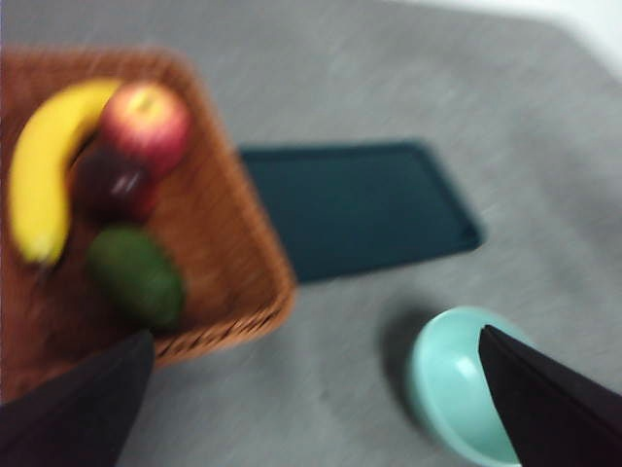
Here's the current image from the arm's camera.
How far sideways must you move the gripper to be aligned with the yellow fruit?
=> left 7.8 inches
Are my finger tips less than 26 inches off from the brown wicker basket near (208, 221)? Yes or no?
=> yes
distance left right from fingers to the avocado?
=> left 4.9 inches
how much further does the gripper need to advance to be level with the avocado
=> 6.2 inches
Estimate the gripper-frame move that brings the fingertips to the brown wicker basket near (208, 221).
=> left 3.7 inches, down 2.0 inches and forward 9.8 inches
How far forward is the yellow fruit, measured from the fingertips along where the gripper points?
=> 9.9 inches
